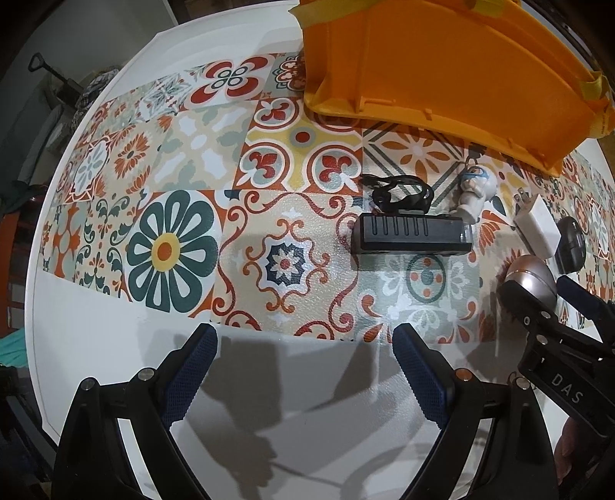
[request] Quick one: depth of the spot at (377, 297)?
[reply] Around 139 millimetres
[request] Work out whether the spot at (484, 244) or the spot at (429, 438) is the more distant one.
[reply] The spot at (484, 244)
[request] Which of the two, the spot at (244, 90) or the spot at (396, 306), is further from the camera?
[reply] The spot at (244, 90)
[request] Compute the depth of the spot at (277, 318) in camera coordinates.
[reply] Around 141 millimetres
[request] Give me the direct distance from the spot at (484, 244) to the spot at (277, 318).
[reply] Around 159 millimetres
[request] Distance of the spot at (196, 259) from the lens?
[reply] Around 151 millimetres
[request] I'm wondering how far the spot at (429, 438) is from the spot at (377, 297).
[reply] Around 116 millimetres
